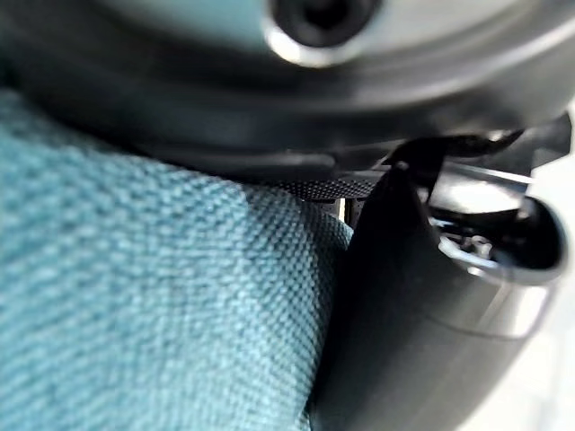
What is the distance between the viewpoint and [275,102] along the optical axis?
4.8cm

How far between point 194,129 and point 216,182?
0.015m

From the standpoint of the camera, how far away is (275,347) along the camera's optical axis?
65 millimetres

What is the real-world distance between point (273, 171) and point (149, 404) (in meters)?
0.052

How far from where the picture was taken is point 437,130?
0.175ft

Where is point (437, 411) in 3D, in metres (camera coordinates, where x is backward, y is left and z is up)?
(-0.068, -0.034, -0.047)

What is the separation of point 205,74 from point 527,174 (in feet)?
0.229

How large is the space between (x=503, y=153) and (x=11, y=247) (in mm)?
92

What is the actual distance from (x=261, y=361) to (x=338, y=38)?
0.066 meters

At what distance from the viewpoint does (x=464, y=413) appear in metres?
0.068

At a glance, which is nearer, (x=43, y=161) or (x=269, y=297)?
(x=43, y=161)

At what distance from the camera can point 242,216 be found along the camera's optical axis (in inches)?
2.59

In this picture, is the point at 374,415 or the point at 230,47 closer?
the point at 230,47

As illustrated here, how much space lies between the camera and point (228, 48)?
0.136 ft

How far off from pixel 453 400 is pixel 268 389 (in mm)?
45

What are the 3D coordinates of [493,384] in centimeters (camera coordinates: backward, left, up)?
(-6.5, -4.6, -3.8)

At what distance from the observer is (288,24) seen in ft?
0.132

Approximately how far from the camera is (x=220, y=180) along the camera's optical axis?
0.216ft

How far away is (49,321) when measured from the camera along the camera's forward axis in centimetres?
4.0

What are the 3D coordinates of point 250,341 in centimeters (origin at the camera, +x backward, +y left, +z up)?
(-6.2, 1.1, -2.6)

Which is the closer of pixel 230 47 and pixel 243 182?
pixel 230 47
